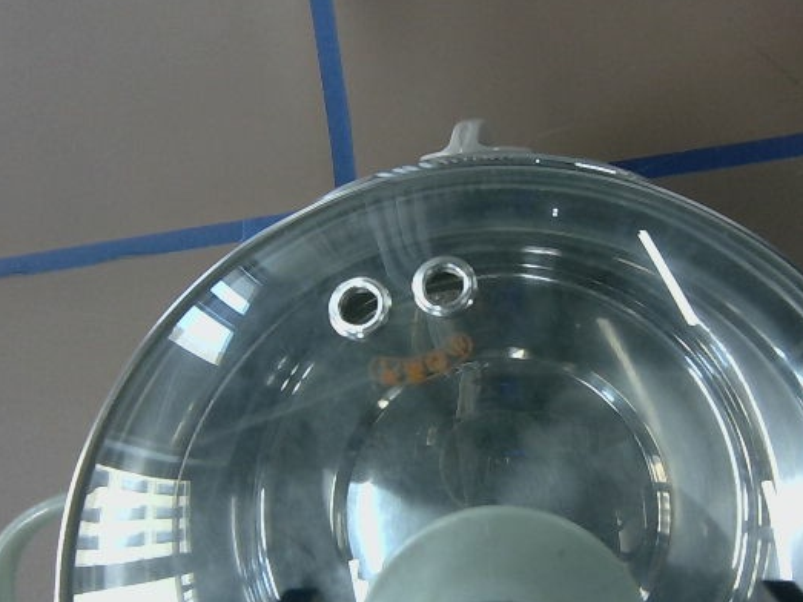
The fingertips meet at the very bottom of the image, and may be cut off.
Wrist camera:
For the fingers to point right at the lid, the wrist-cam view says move up.
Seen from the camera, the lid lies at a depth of 0.270 meters.
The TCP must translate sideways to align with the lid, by 0.012 meters right.
